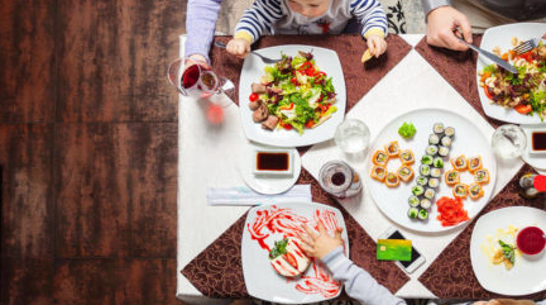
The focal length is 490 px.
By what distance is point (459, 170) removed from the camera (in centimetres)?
146

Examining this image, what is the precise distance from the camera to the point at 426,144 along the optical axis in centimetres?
148

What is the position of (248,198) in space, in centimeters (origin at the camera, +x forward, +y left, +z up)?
(155, 7, -14)

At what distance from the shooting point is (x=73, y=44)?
2641 millimetres

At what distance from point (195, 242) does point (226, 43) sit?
65cm

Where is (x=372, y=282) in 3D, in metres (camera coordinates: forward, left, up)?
(1.45, -0.30, -0.39)

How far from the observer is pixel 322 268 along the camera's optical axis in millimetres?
1482

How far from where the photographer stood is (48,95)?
105 inches

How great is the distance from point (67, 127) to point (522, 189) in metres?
2.19

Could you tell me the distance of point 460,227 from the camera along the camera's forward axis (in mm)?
1455

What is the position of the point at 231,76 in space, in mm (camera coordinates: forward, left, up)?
(1590, 130, 247)

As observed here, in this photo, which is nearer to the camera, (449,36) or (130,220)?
(449,36)

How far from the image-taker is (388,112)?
4.99 feet

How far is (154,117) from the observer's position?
101 inches

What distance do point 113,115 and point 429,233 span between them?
5.81ft

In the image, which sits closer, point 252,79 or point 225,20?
point 252,79

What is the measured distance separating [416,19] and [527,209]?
4.07ft

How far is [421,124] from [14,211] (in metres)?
2.14

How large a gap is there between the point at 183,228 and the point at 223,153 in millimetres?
264

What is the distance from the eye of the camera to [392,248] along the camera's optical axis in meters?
1.48
